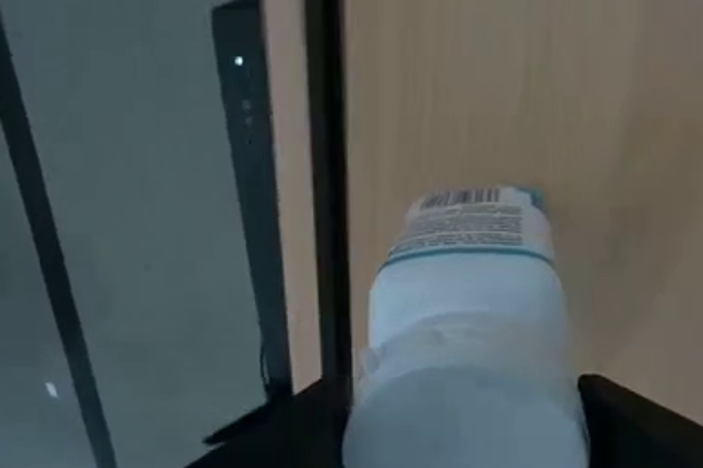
1. If I'm the end effector, what's the offset to the cap at (383,363) from my fingertips?
1.6 cm to the left, 1.5 cm up, 1.4 cm back
2. teleop check: sideways distance from claw to the white-capped white bottle at (465,406)?
0.4 cm to the left
3. Quick one: depth of the white-capped white bottle at (465,406)?
8.6 cm
